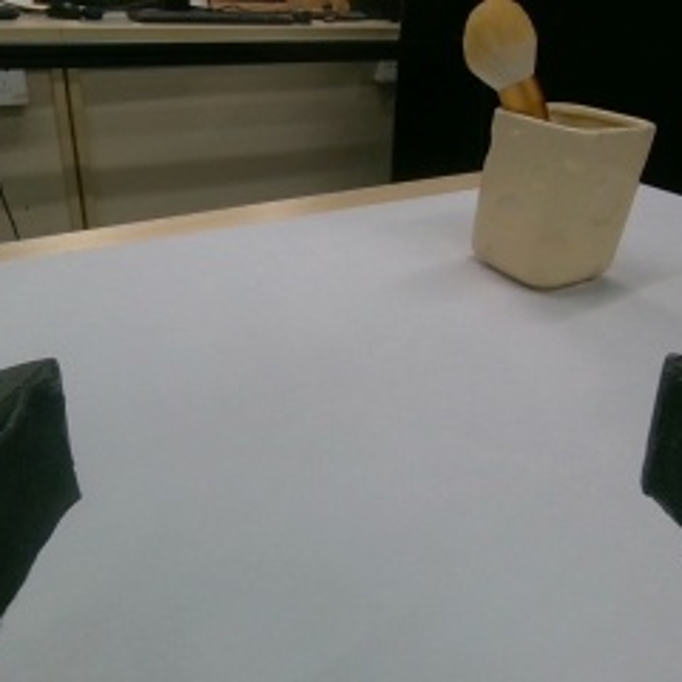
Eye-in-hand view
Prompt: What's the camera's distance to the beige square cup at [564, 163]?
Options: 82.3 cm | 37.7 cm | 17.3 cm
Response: 37.7 cm

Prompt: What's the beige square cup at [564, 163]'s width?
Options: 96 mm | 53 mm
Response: 96 mm

